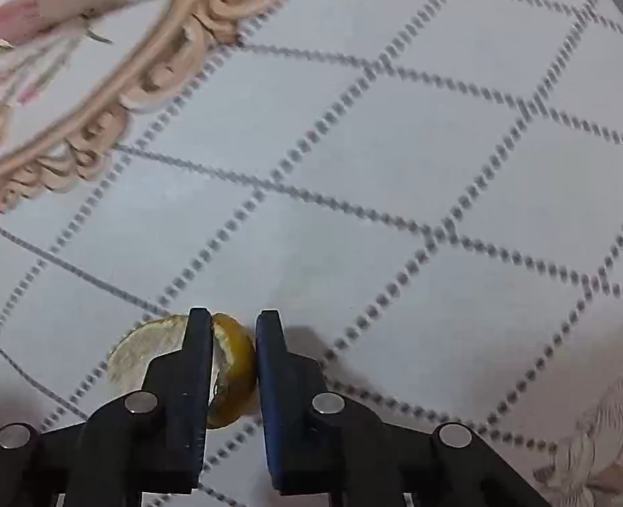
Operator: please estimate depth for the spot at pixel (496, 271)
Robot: The spot at pixel (496, 271) sits about 0.129 m away.
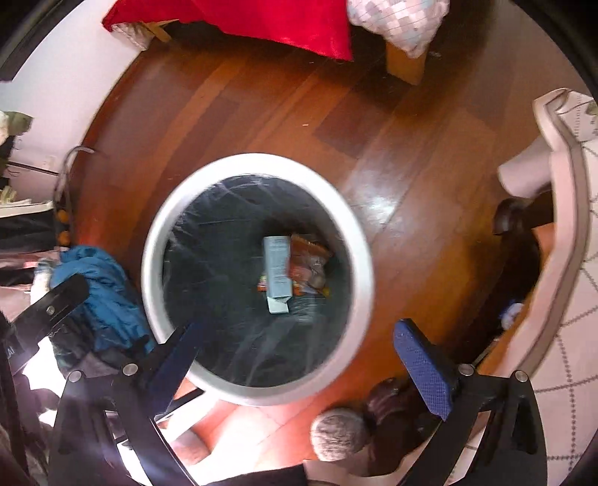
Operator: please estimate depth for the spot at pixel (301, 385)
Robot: The spot at pixel (301, 385) sits about 0.181 m away.
